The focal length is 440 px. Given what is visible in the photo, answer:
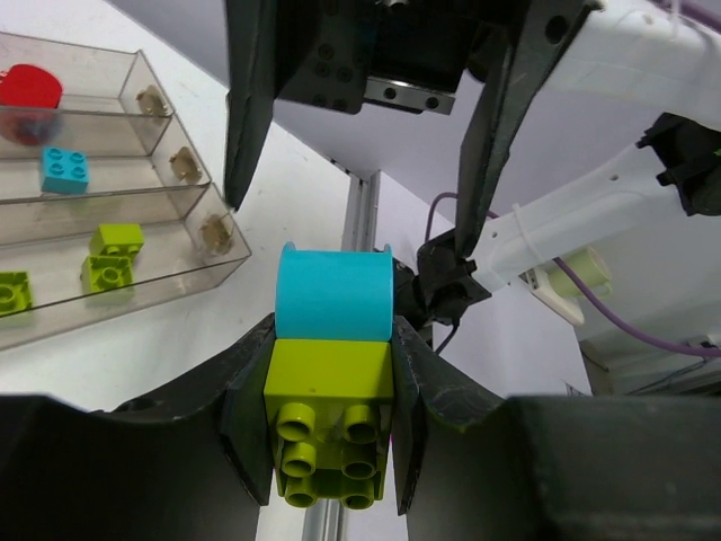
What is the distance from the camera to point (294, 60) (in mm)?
191

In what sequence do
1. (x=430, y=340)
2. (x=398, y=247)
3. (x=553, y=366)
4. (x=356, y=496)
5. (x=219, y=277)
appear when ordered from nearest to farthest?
(x=356, y=496) < (x=219, y=277) < (x=430, y=340) < (x=398, y=247) < (x=553, y=366)

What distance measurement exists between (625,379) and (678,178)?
7.840 feet

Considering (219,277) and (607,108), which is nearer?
(219,277)

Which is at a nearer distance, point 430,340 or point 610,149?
point 430,340

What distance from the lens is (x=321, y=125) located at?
0.696 meters

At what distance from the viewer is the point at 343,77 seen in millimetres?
195

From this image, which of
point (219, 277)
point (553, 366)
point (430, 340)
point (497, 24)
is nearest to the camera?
point (497, 24)

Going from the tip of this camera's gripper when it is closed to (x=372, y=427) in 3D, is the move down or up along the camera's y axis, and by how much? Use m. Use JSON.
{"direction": "down", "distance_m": 0.021}

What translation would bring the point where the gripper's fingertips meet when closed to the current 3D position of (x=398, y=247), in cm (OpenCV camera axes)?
(7.6, -5.9, 53.3)

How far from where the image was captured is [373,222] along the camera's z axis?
0.669 metres

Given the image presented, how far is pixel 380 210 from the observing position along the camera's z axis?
701mm

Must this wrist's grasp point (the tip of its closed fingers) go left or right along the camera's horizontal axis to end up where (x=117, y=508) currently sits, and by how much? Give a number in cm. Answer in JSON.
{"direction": "left", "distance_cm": 2.2}

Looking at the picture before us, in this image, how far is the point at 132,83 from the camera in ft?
1.477

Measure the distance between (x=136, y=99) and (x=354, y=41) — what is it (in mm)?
360

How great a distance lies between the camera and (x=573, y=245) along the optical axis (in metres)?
0.435

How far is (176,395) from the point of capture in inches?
3.13

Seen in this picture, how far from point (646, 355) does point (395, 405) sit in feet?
8.853

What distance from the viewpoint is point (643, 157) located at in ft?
1.274

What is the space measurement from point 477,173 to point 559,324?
0.930m

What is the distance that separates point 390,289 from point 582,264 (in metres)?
0.942

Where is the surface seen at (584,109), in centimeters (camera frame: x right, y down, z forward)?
(34.6, -24.6, 65.3)

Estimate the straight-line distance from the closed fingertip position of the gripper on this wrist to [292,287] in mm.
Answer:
34

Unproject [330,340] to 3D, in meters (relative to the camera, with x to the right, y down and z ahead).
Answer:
(-0.006, 0.018, 0.119)

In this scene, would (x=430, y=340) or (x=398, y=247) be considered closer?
(x=430, y=340)

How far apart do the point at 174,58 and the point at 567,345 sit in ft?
2.952

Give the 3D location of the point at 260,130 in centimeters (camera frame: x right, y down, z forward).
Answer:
(-3.6, -5.6, 17.2)
